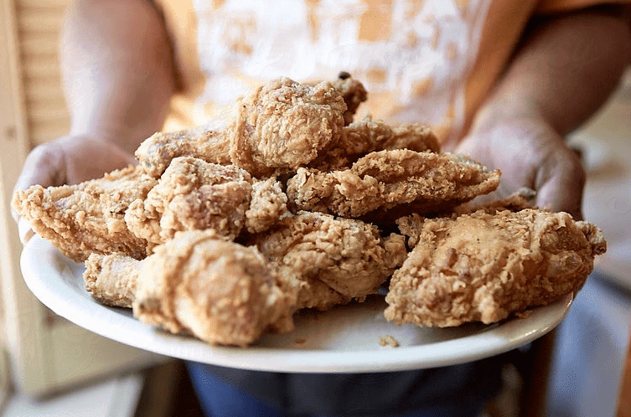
### does the white ceramic plate exceed 30 cm in distance from the camera
yes

### How far back from the lens is the spot at (276, 156) in cm? A rough figure will do. Tell me briefly.
I'd estimate 52 cm.

### Could you estimate how far the spot at (68, 164) is from the camera in cm? A rough figure will do. Tell me briefly.
Roughly 62 cm from the viewpoint.

### From the camera's viewpoint, is the spot at (511, 317) closer in than the spot at (407, 130)?
yes

